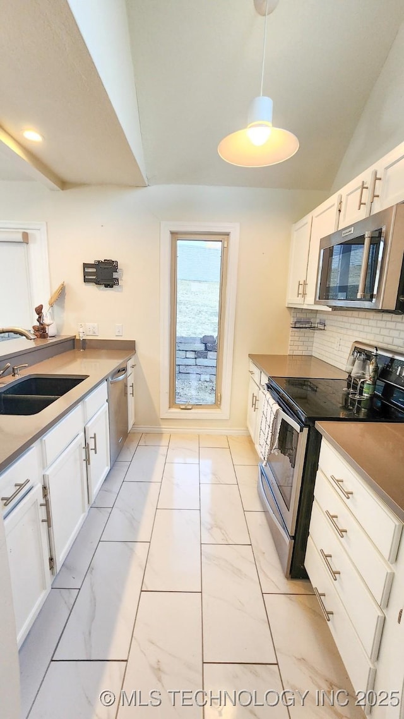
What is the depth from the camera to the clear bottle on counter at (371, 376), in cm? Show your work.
Edge pixels: (376, 350), (367, 397)
Physical size across the line of sight ≈ 26.7 cm
Size in the image = √((376 - 367)² + (397 - 350)²) = 48 px
Focal length ≈ 300 px
Distance from the camera = focal length × physical size / size in the image = 300 × 26.7 / 48 = 166.9 cm
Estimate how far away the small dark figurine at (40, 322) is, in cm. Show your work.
Edge pixels: (38, 305), (43, 339)
Physical size across the line of sight ≈ 30.9 cm
Size in the image = √((43 - 38)² + (339 - 305)²) = 34 px
Distance from the camera = focal length × physical size / size in the image = 300 × 30.9 / 34 = 272.6 cm
